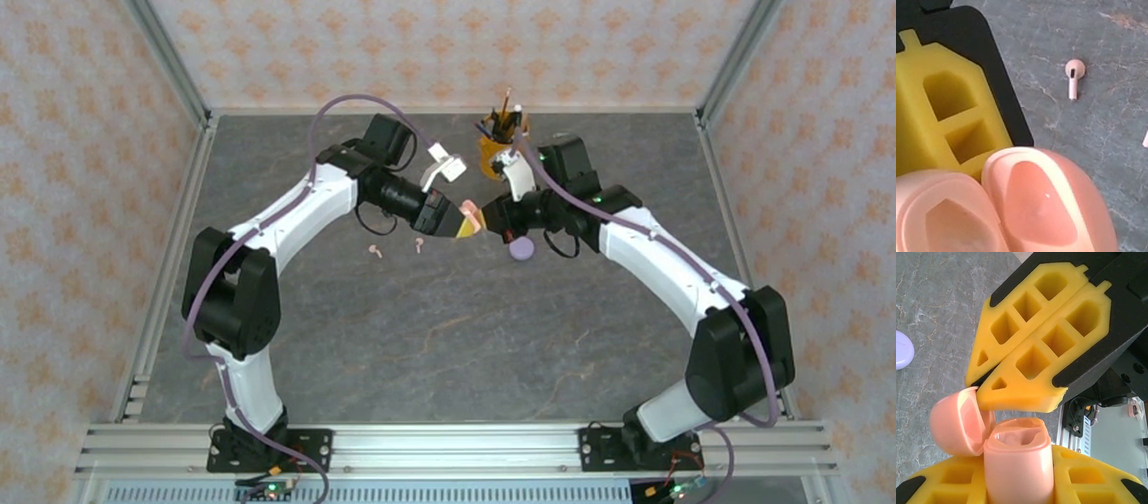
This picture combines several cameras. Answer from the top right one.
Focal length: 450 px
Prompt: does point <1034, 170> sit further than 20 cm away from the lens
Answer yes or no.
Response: no

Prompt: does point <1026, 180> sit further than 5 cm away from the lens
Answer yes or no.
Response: yes

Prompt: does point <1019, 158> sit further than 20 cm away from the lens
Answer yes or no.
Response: no

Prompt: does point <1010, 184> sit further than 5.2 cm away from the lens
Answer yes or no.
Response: yes

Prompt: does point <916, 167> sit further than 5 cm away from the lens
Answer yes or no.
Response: yes

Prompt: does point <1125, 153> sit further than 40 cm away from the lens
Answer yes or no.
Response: no

